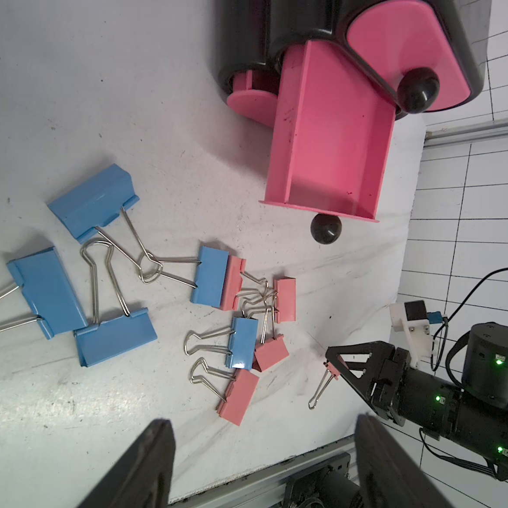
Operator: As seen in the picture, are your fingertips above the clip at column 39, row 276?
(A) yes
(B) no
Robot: B
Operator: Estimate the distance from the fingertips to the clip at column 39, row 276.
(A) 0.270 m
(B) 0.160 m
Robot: B
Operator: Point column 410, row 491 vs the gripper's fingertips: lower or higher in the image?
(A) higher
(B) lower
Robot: B
